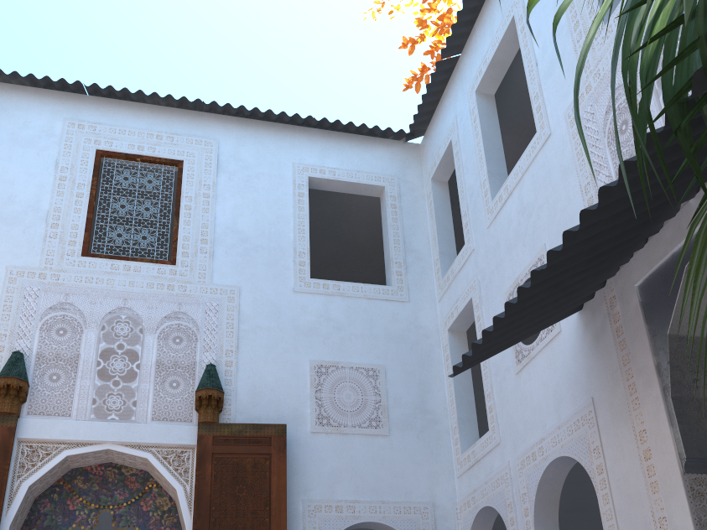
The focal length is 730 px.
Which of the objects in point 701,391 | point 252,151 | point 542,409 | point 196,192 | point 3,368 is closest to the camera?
point 701,391

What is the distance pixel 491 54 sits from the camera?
17.2ft

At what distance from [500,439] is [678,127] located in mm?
2840

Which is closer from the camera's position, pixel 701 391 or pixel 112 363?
pixel 701 391

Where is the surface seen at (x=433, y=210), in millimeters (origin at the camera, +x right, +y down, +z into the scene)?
(648, -438, 6083)

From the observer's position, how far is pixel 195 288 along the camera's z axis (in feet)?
17.4

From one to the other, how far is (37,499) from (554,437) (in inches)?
126

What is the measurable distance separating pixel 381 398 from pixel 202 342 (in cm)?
132

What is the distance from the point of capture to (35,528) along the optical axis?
4.42 m

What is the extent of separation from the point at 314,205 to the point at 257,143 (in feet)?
4.10

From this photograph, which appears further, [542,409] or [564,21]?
[564,21]

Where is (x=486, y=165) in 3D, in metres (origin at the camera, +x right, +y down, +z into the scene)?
(0.89, -0.66, 5.09)

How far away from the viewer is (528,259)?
430 centimetres

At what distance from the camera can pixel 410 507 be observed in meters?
4.77

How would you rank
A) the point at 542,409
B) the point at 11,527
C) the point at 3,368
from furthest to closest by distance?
the point at 3,368 → the point at 11,527 → the point at 542,409

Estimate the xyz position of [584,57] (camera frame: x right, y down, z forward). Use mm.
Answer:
(549, -486, 1819)

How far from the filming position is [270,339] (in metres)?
5.23

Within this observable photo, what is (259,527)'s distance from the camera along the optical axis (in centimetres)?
436

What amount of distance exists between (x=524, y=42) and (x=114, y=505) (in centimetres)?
388

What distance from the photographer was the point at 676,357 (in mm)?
2948

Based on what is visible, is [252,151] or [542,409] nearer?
[542,409]

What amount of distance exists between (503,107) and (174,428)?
148 inches

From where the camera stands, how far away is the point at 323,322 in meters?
5.41
